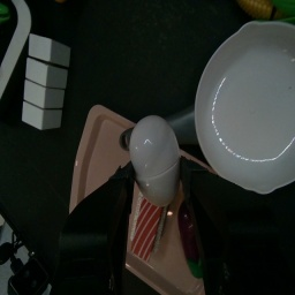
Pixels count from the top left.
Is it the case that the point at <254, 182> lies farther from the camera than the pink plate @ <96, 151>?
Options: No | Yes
No
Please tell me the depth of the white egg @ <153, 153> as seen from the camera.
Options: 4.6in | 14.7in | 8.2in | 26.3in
4.6in
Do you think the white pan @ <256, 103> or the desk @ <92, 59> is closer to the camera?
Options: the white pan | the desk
the white pan
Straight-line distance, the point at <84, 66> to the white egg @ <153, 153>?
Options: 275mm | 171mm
171mm
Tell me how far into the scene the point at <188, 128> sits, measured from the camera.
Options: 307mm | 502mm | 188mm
188mm
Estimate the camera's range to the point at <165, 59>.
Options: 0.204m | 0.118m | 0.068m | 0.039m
0.204m
